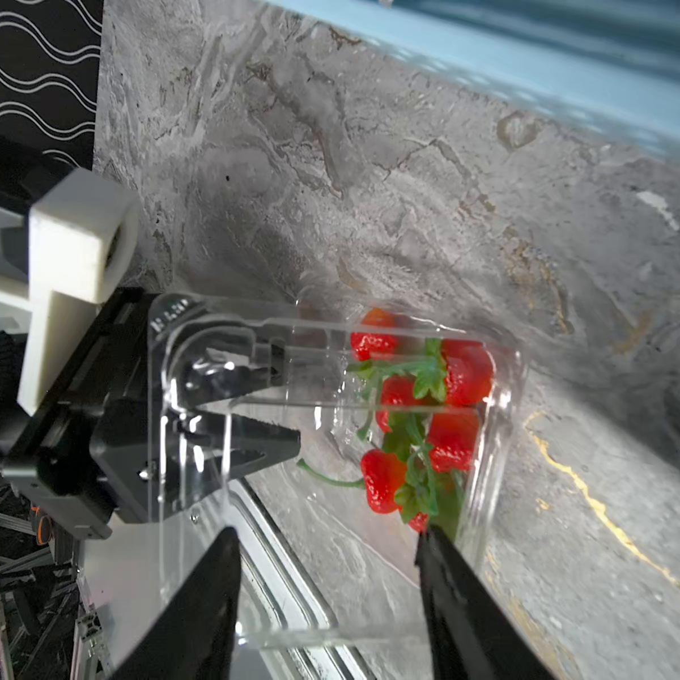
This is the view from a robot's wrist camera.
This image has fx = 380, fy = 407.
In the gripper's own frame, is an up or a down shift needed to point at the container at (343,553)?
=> down
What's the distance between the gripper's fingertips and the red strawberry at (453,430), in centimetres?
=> 6.9 centimetres
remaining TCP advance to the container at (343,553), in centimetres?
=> 7.9 centimetres
